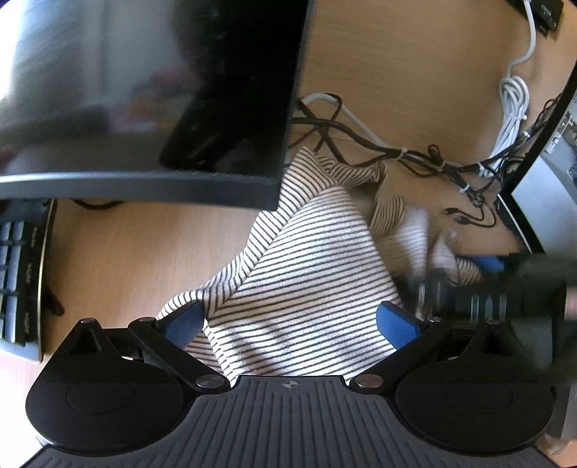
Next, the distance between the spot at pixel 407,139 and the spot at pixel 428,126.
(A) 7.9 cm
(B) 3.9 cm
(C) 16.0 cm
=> B
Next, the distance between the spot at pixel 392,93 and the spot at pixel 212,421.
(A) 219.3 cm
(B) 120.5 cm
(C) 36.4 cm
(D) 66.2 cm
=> C
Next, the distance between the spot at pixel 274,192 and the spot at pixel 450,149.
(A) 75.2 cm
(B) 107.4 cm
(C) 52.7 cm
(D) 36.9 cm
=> D
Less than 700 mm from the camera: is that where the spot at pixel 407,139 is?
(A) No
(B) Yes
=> B
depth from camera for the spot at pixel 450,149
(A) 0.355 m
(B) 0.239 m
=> A
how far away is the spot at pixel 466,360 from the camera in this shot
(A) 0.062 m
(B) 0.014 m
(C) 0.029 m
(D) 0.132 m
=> A
